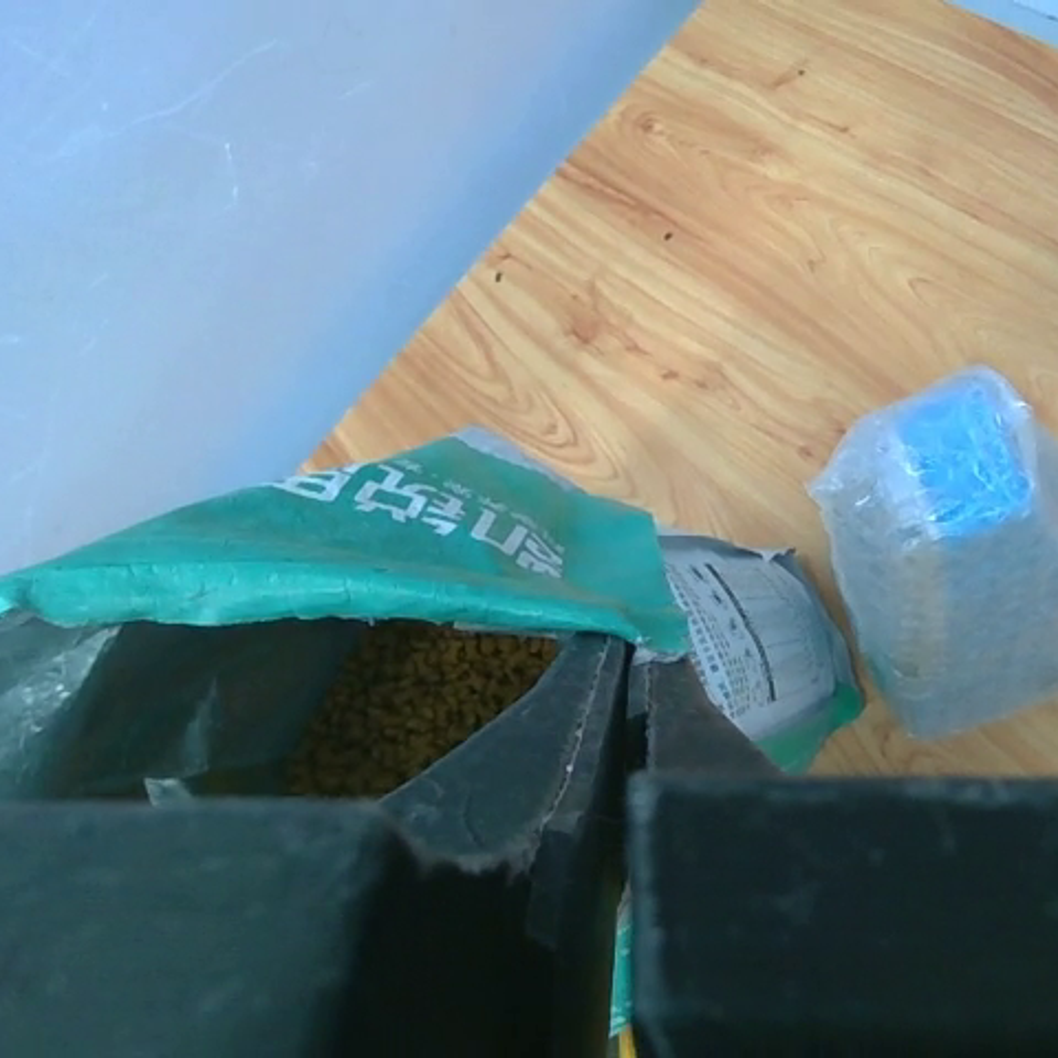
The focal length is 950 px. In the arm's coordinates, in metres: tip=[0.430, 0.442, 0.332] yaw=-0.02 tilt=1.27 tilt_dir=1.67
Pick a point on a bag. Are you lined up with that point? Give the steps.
Bag: pixel (124, 673)
Spot straight below the gripper: (917, 802)
Offset right in the picture ≈ -0.097 m
Offset up in the picture ≈ -0.001 m
Picture right, in the arm's axes = (cos(yaw), sin(yaw)) = (cos(-0.02), sin(-0.02)) = (1.000, -0.020)
Picture up, in the arm's axes = (-sin(yaw), cos(yaw)) = (0.020, 1.000)
Move = offset right · picture right + offset up · picture up = -0.097 · (1.000, -0.020) + (-0.001) · (0.020, 1.000) = (-0.097, 0.001) m
Target = tip + move = (0.430, 0.442) + (-0.097, 0.001) = (0.333, 0.443) m
Distance to move = √((-0.097)² + 0.001²) = 0.097 m
Lined up (within 0.02 m)? 0.097 ≥ 0.02, so no
